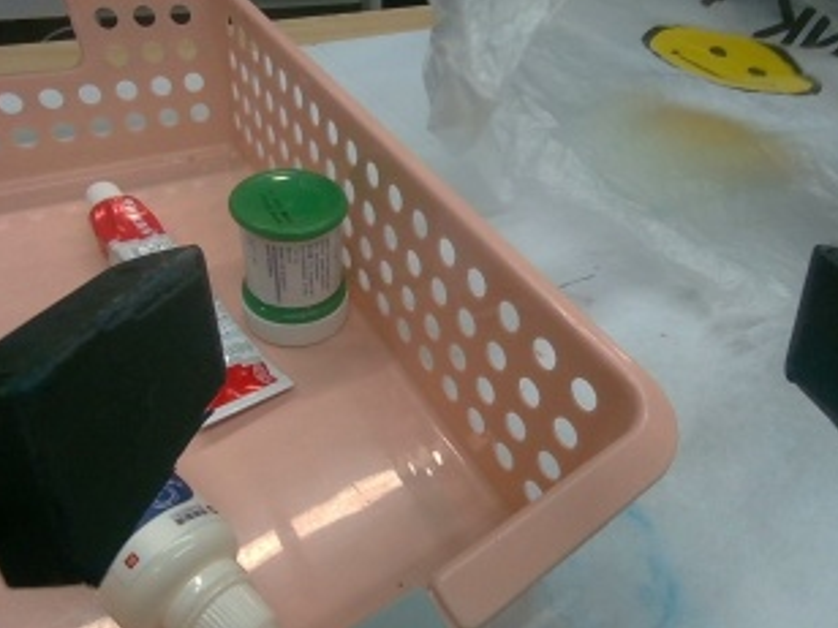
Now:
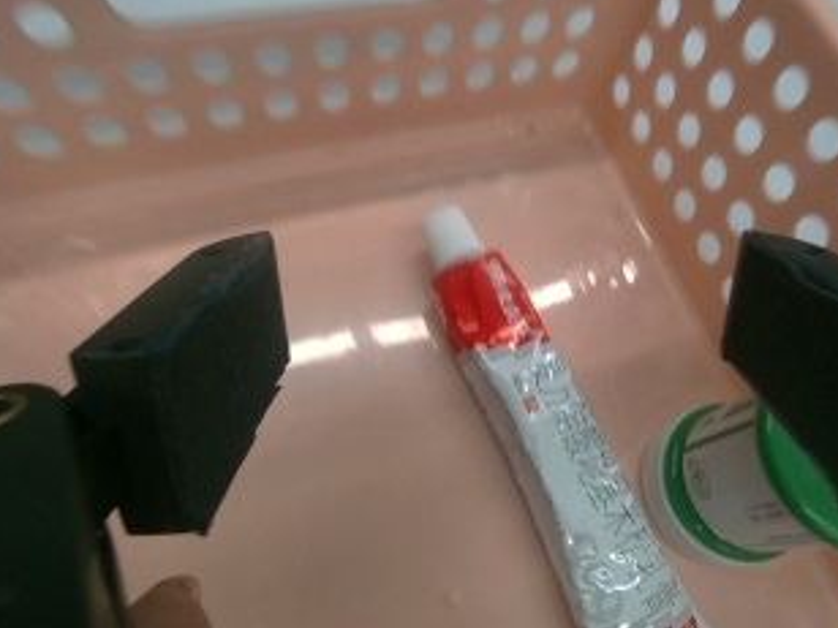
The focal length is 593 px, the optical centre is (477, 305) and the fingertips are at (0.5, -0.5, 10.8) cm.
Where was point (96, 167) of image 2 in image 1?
out of view
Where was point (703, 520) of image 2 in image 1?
[260, 300]
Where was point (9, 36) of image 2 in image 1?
out of view
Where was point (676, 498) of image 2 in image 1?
[247, 297]
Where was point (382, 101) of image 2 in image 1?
[63, 141]
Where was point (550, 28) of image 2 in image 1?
[174, 86]
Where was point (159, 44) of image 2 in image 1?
out of view
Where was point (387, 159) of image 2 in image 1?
[79, 182]
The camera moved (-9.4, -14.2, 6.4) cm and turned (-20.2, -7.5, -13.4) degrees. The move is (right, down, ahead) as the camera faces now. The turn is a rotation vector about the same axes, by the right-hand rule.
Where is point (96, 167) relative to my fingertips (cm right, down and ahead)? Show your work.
In image 1: out of view, so can't triangulate
Depth ≈ 15.8 cm
Right of the camera ≈ -10.3 cm
Down from the camera ≈ -3.7 cm
From the fingertips = (right, down, depth) - fingertips = (-10.3, -3.7, 15.8) - (0.5, -0.5, 10.8) = (-10.8, -3.2, 5.0) cm
Would the fingertips close on that exact spot? no
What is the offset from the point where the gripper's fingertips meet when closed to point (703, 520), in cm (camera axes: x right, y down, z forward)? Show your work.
In image 1: (260, 300)
Lens distortion: small
Corrected for the turn = (260, 300) rotated by (20.2, 7.5, 13.4) degrees = (363, 42)
Shift in y = 42 - 520 = -478 px
Pixels from centre = 42 - 305 = -263 px
Depth = (focal length × move down - pixels from centre × move ahead) / shift = (593 × (-14.2) - (-263) × 6.4) / (-478) = (-8420.6 - (-1683.2)) / (-478) = -6737.4 / (-478) = 14.1 cm
Right of the camera = (x - centre x) × depth / focal length = (703 - 477) × 14.1 / 593 = 5.4 cm
Down from the camera = (y - centre y) × depth / focal length = (520 - 305) × 14.1 / 593 = 5.1 cm
From the fingertips = (right, down, depth) - fingertips = (5.4, 5.1, 14.1) - (0.5, -0.5, 10.8) = (4.9, 5.6, 3.3) cm
Would the fingertips close on that exact spot? no
